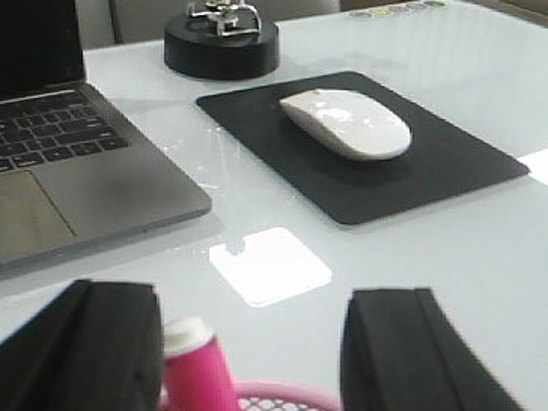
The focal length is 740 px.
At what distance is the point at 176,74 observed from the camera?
0.634m

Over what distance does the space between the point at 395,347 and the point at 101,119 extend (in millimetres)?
452

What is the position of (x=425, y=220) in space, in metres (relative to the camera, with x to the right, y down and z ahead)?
(0.092, 0.009, 0.451)

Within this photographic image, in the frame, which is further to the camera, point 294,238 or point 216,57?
point 216,57

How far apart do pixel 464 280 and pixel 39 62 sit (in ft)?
1.151

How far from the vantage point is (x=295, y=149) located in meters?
0.518

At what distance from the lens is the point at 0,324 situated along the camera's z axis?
34.8 cm

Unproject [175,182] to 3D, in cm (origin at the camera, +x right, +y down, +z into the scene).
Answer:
(-6.1, -1.4, 45.3)

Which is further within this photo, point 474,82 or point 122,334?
point 474,82

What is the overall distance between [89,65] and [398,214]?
0.326m

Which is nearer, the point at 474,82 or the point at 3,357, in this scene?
the point at 3,357

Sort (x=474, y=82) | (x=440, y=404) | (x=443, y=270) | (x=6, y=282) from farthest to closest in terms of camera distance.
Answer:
(x=474, y=82)
(x=443, y=270)
(x=6, y=282)
(x=440, y=404)

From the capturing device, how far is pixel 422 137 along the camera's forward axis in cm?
54.8

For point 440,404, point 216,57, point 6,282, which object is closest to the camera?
point 440,404

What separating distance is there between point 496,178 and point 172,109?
0.245m

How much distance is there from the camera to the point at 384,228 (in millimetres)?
441

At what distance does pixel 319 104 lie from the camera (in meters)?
0.533

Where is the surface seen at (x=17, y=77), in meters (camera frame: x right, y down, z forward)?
(-0.192, -0.096, 0.547)

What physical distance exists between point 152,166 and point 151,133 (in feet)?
0.223

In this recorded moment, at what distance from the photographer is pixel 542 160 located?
53.0 centimetres

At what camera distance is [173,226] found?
0.427 meters

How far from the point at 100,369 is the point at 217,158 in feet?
1.357

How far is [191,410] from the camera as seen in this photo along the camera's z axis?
130mm
